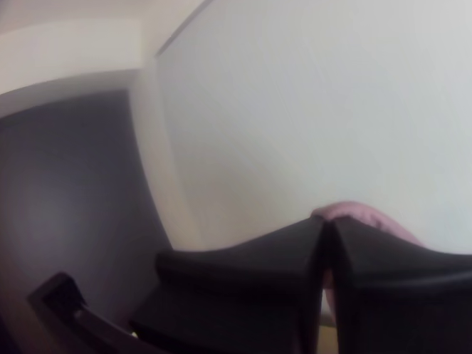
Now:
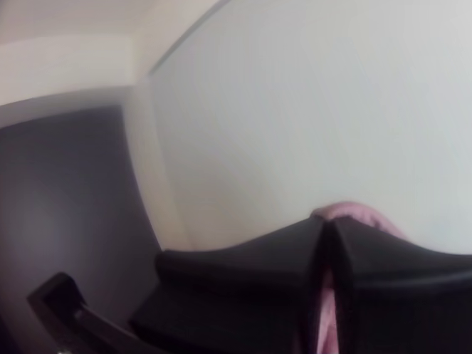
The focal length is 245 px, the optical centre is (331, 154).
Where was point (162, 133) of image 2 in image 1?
[168, 115]
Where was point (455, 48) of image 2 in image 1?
out of view
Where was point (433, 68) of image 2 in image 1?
[452, 44]
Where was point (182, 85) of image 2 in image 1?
[189, 65]
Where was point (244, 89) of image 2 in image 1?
[253, 66]
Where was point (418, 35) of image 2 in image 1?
[435, 11]
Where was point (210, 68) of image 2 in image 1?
[218, 46]
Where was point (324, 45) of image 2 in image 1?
[338, 19]
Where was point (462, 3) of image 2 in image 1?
out of view
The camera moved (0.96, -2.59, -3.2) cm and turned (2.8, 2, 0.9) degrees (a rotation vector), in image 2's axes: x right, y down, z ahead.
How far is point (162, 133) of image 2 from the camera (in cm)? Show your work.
Same point in image 1: (168, 115)
Lens distortion: too large to triangulate
Depth ~ 100.8 cm
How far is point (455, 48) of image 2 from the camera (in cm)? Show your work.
Same point in image 1: out of view, so can't triangulate
Depth ~ 47.6 cm
